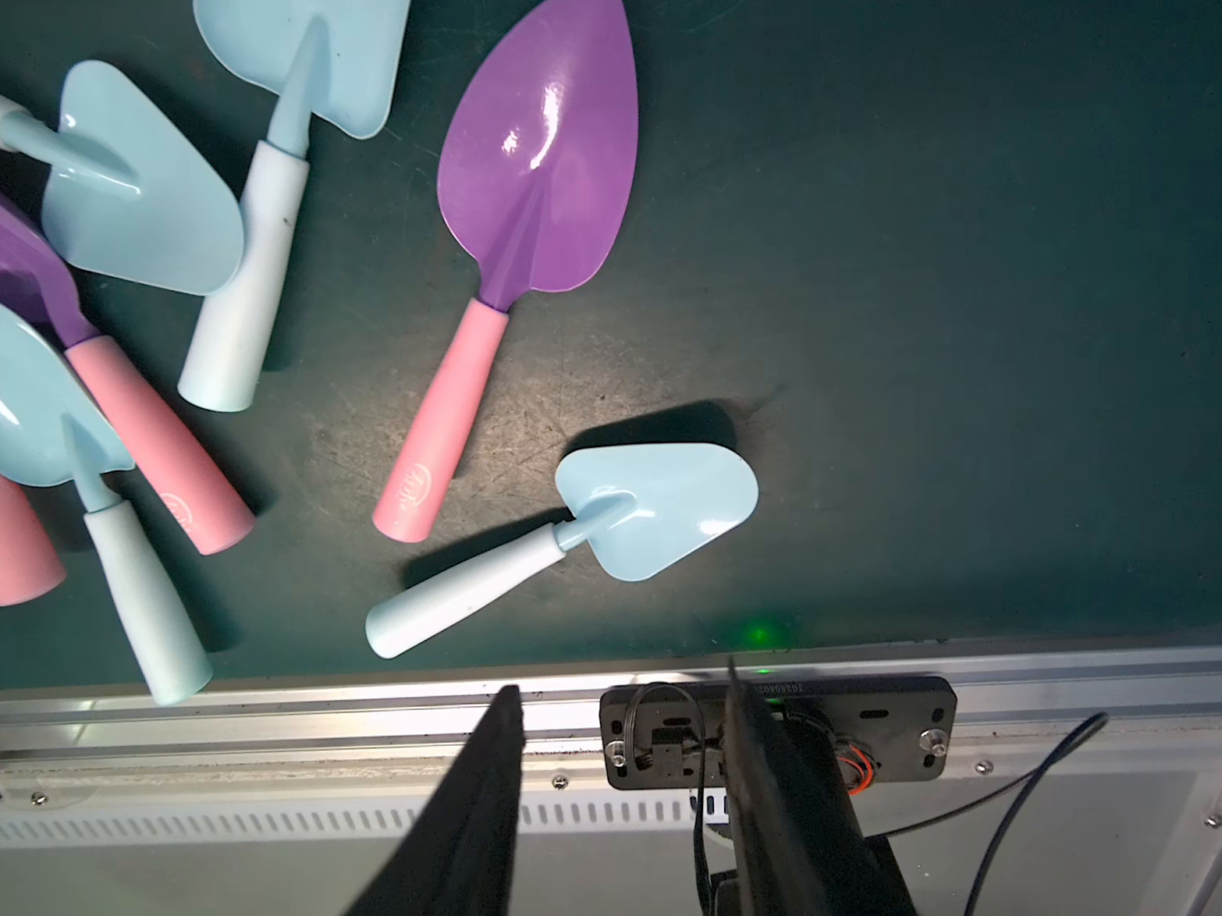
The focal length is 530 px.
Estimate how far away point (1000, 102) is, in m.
0.197
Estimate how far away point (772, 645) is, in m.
0.294
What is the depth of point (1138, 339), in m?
0.228
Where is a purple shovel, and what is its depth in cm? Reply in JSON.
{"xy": [539, 147], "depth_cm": 20.0}
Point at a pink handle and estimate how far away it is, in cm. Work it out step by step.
Position in the image: (414, 492)
Edge pixels: (395, 538), (493, 309)
Apparent size = √((493 − 395)² + (538 − 309)²) = 249 px
Actual size ≈ 10.1 cm
Distance from the camera = focal length × actual size ÷ apparent size = 530 × 10.1 ÷ 249 = 21.5 cm
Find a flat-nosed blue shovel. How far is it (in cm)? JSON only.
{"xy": [653, 498], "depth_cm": 24.4}
